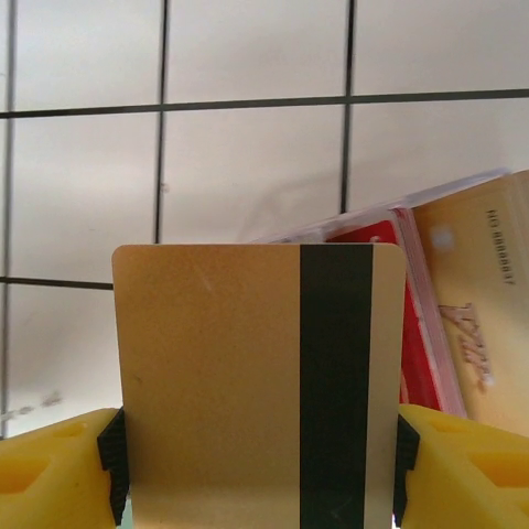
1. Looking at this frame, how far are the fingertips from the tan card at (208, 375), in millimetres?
around 22 mm
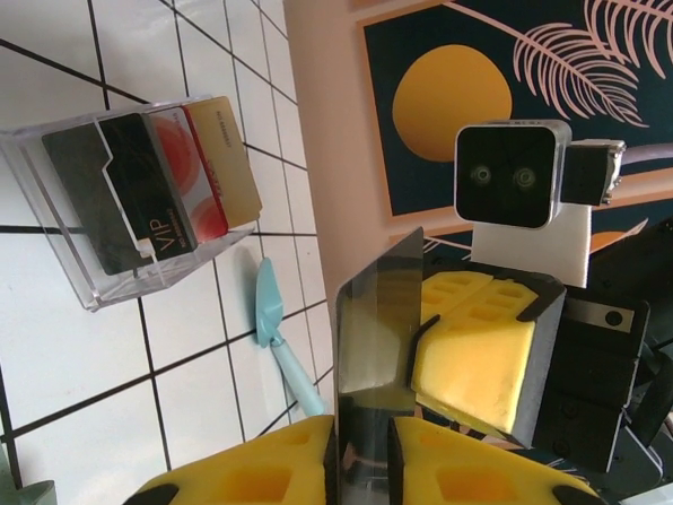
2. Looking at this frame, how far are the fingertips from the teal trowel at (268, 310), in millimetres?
around 386 mm
